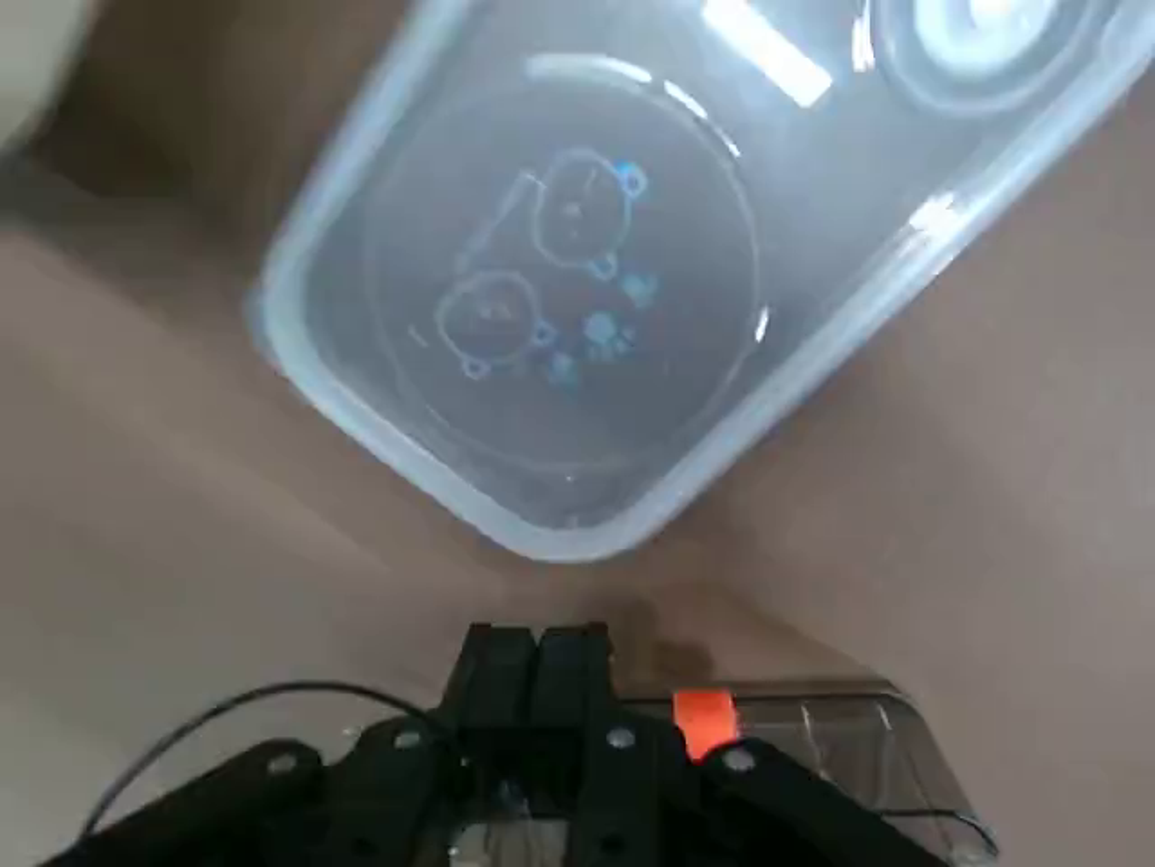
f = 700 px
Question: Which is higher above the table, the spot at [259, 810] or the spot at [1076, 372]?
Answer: the spot at [259, 810]

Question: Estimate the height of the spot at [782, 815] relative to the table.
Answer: ~9.8 cm

